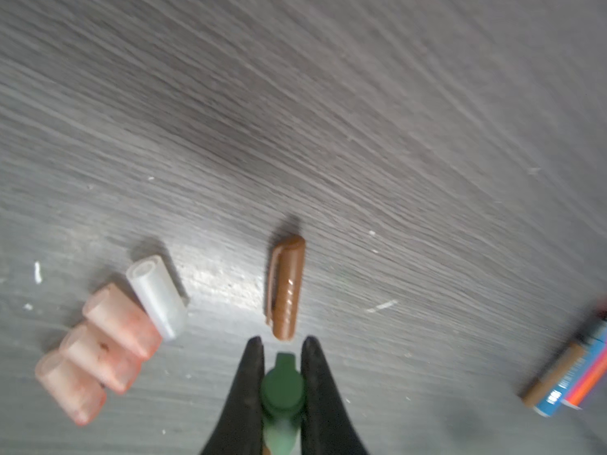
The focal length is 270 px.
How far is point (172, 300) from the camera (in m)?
0.127
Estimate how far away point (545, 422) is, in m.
0.335
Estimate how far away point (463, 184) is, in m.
0.161
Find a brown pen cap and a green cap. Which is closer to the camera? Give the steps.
Brown pen cap: at (287, 258), depth ≈ 13.4 cm
Green cap: at (282, 394), depth ≈ 7.0 cm
Comparison: 7.0 < 13.4
Closer to the camera: green cap
